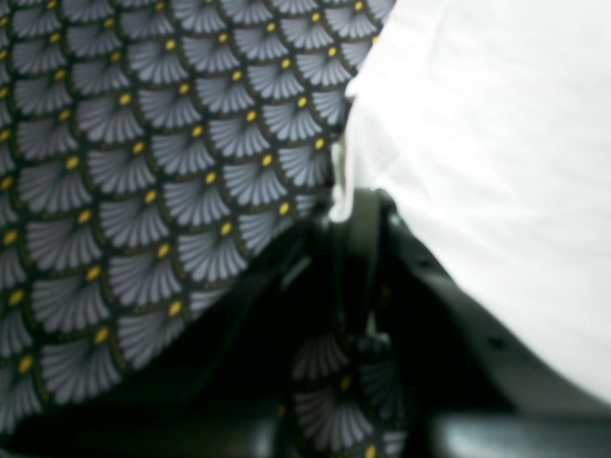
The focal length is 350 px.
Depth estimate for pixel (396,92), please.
18.0 centimetres
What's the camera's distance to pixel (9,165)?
17.5 centimetres
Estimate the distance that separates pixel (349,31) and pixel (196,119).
10.5 centimetres
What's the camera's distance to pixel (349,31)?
20.6 centimetres
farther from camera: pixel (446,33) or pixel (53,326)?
Pixel (446,33)
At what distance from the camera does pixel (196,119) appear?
18.5 centimetres
